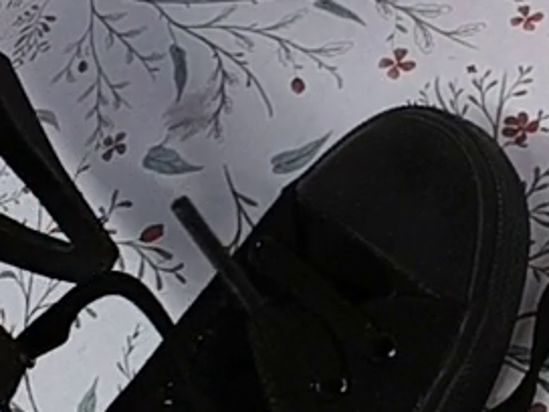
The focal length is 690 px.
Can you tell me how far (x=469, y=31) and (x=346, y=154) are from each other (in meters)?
0.092

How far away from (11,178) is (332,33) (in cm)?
17.4

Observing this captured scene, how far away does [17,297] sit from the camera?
0.967 feet

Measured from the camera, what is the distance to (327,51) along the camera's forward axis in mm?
280

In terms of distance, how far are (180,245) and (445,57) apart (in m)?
0.126

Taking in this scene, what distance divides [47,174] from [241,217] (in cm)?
8.6

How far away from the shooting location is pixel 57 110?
33.7cm

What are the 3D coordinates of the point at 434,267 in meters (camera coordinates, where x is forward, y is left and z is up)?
(0.179, -0.042, -0.016)

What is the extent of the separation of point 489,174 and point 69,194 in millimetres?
122

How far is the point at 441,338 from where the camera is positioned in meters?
0.176

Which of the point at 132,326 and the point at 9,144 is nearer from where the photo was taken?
the point at 9,144

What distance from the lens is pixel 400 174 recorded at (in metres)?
0.191

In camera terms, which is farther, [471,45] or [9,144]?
[471,45]

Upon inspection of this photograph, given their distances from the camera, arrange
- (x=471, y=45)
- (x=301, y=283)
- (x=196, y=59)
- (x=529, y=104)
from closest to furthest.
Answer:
1. (x=301, y=283)
2. (x=529, y=104)
3. (x=471, y=45)
4. (x=196, y=59)

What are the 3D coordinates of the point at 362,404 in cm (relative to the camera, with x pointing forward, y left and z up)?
(17.8, -2.3, -5.3)

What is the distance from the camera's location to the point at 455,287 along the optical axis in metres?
0.177

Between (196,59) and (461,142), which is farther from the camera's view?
(196,59)

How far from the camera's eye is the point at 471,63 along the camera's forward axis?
250mm

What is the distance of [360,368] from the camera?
18.0 cm

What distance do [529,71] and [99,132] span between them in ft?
0.635

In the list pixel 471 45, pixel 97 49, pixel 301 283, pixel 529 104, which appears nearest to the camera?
pixel 301 283

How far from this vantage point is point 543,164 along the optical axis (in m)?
0.221

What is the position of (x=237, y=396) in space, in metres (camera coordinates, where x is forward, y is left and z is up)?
(0.183, 0.010, -0.052)
